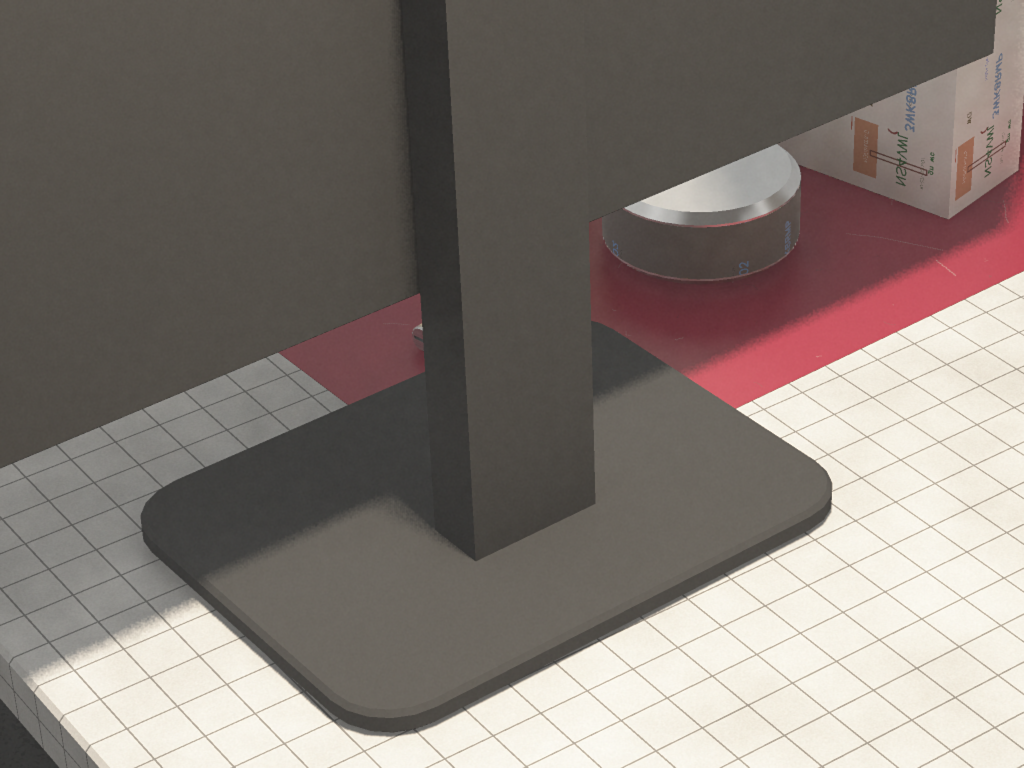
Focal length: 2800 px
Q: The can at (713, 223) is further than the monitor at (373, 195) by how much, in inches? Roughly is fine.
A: 9 inches
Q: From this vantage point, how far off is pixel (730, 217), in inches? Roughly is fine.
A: 46 inches
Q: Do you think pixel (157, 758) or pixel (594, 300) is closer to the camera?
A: pixel (157, 758)
